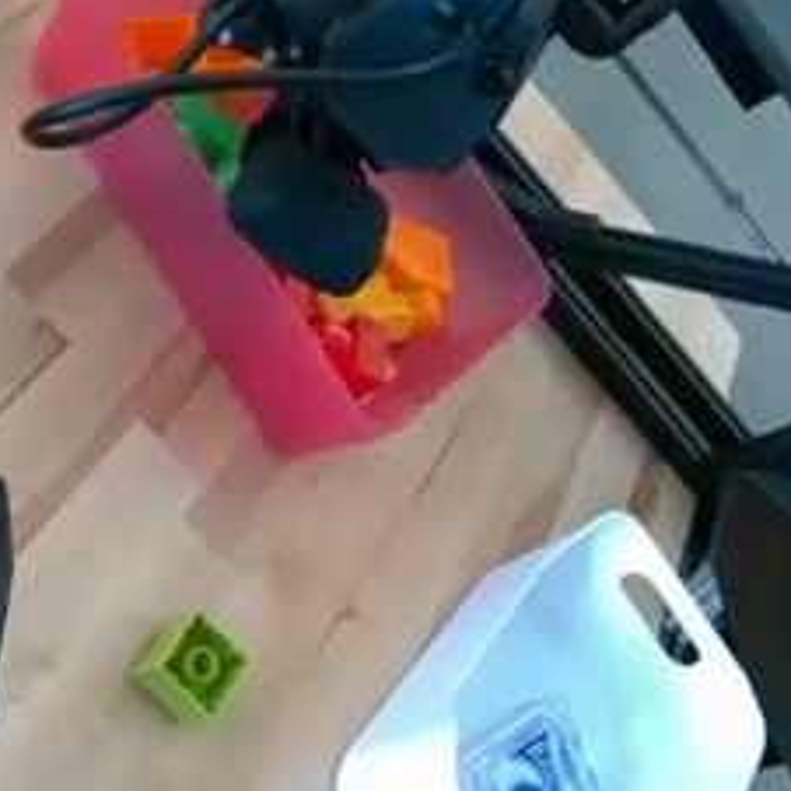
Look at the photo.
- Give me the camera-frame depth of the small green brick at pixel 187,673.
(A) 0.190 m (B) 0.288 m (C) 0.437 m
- C
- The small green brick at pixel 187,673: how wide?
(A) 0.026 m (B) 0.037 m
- B
